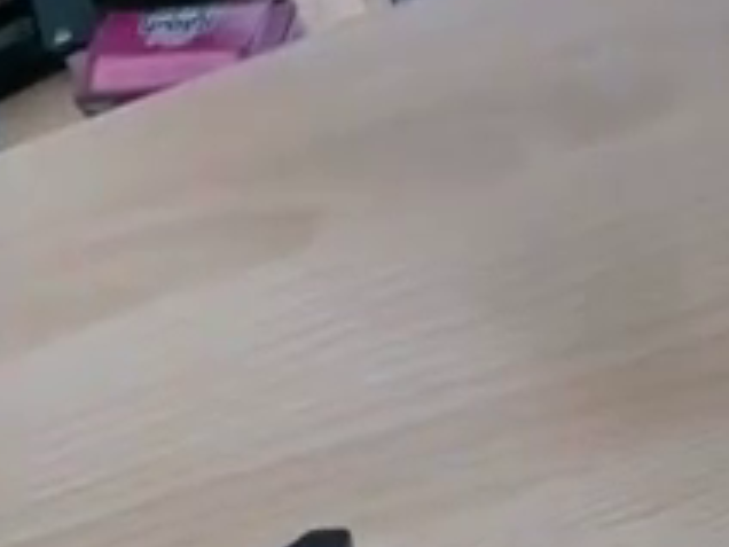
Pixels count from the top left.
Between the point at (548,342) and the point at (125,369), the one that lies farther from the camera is the point at (125,369).
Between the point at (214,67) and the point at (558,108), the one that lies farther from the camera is the point at (214,67).
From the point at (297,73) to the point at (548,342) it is 5 inches.
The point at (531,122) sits 11 inches from the camera.
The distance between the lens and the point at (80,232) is 12 inches.
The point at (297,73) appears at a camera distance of 13 inches.
